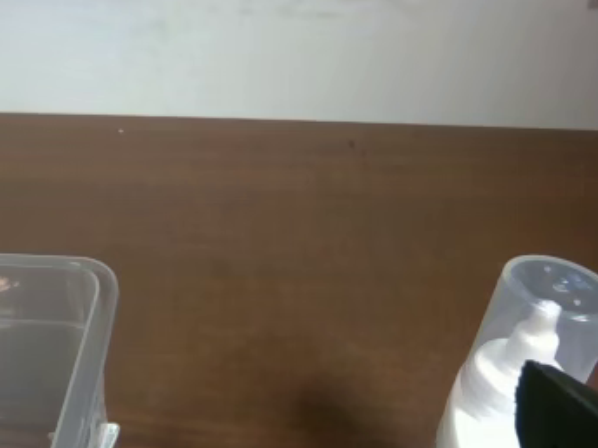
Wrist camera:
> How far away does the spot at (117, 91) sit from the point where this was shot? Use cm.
59.0 centimeters
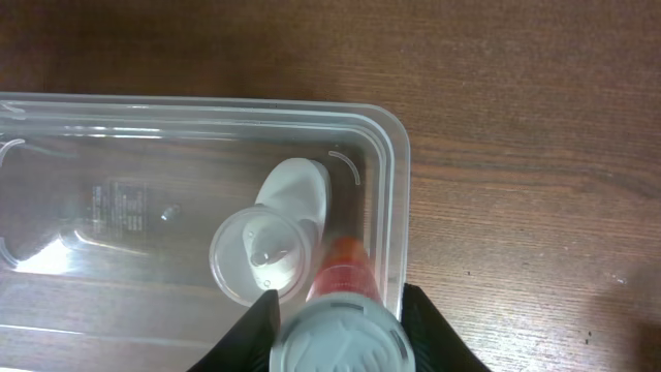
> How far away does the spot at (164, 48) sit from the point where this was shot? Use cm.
24.4 centimeters
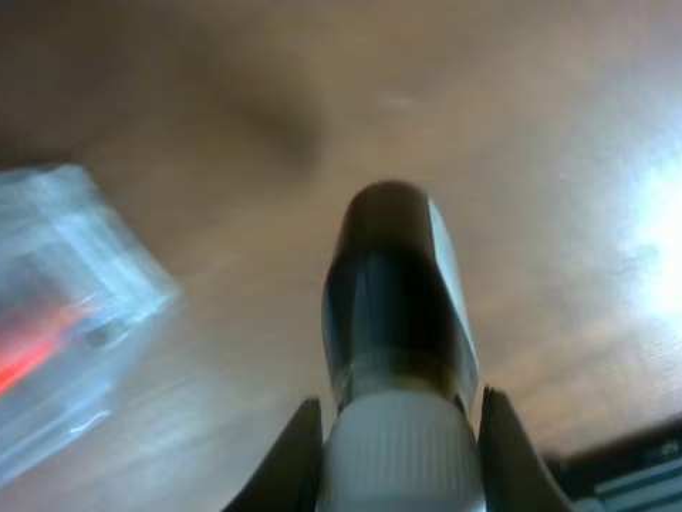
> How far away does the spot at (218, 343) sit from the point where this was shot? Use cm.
29.9 centimeters
